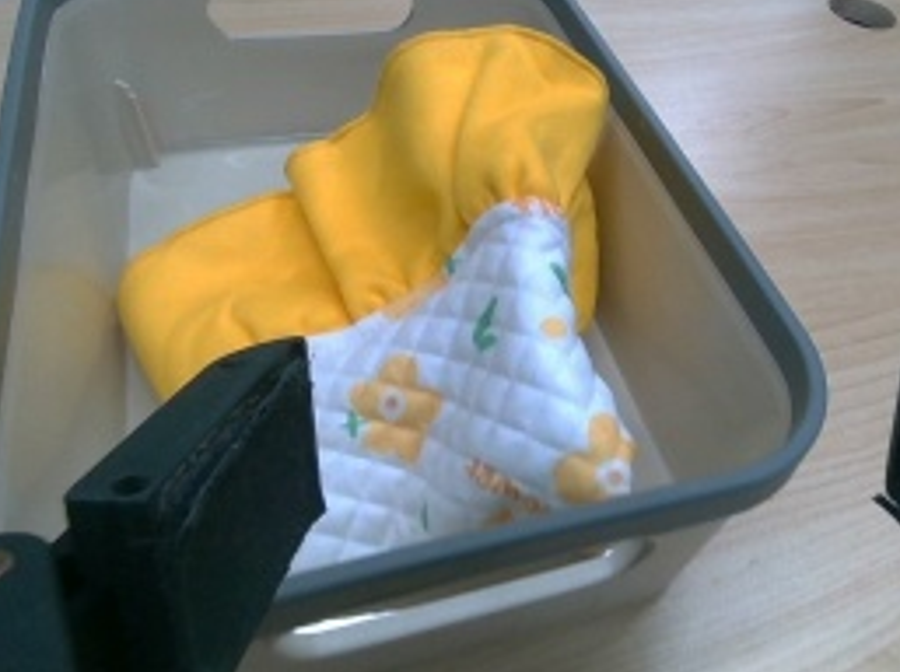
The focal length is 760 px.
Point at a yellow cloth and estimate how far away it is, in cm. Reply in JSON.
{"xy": [478, 134], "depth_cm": 22.5}
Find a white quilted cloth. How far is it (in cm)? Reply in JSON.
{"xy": [478, 439], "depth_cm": 19.5}
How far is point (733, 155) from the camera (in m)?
0.403
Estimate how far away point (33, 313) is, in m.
0.195
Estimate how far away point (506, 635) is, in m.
0.223
